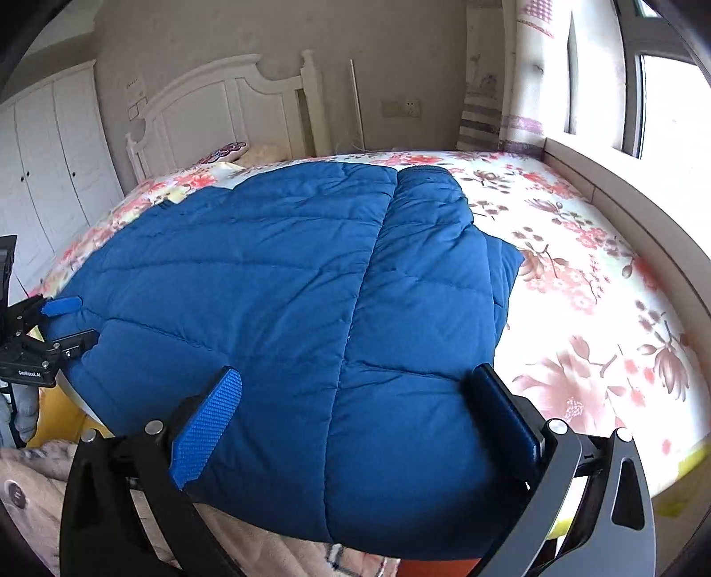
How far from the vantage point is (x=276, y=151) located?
1.158 meters

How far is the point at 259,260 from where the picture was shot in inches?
6.38

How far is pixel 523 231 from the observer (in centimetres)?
25.2

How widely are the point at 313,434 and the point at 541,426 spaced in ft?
0.259

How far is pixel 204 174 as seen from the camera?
0.597m

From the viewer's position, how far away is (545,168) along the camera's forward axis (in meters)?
0.419

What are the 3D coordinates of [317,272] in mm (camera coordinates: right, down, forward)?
(-22, -12, 149)

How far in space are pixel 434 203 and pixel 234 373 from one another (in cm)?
18.0

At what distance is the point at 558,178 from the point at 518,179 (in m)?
0.101

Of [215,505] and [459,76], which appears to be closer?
[215,505]

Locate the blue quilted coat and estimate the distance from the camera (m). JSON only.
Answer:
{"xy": [289, 289], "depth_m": 0.142}

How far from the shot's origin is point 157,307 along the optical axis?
0.144 m

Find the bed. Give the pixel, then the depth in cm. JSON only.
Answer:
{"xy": [578, 275], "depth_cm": 18.9}

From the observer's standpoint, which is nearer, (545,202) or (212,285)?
(212,285)

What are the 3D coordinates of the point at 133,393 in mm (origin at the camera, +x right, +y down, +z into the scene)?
(-118, 52, 102)

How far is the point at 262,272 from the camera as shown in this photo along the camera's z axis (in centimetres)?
15.4

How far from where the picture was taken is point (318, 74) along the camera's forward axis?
3.074 ft

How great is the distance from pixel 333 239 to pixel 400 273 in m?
0.052

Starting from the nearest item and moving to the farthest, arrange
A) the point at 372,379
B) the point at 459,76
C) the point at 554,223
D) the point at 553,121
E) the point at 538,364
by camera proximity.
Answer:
the point at 372,379
the point at 538,364
the point at 554,223
the point at 553,121
the point at 459,76
